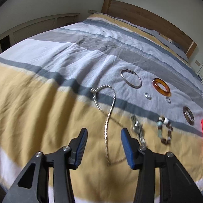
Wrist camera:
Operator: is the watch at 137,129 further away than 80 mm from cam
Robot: Yes.
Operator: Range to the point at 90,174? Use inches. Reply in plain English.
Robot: Measured from the camera, the point at 90,174 is 4.4 in away.
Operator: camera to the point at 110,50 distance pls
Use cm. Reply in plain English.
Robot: The depth of the point at 110,50 is 34.1 cm.
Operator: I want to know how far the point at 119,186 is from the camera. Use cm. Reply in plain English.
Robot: The camera is separated from the point at 119,186 by 10.5 cm.
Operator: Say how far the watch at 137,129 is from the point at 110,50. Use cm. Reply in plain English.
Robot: The distance of the watch at 137,129 from the point at 110,50 is about 30.8 cm.
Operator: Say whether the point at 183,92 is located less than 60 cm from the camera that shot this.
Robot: Yes.
